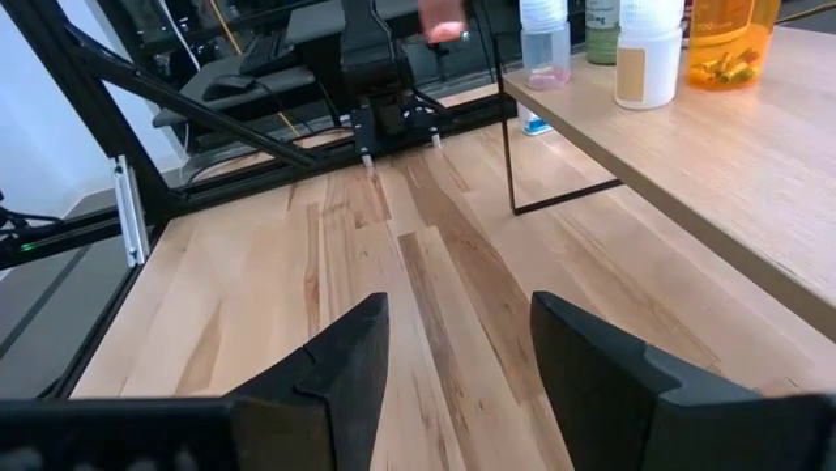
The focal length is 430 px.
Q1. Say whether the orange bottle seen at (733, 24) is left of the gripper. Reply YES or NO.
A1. NO

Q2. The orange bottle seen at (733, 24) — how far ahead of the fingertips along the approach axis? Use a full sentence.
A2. The forward distance from the fingertips along the gripper's pointing direction to the orange bottle seen at (733, 24) is 6.7 in.

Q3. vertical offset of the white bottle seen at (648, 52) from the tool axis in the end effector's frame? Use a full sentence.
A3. The TCP, moving up or down in the gripper frame to center on the white bottle seen at (648, 52), needs to go 2.8 in up.

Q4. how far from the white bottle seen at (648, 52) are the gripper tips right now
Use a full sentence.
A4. The gap between the jaw tips and the white bottle seen at (648, 52) is about 8.3 in.

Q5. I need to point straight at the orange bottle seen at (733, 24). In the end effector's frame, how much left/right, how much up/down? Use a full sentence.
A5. To line the gripper up with the orange bottle seen at (733, 24) in its own frame, it should move 6.4 in to the right and 3.4 in up.

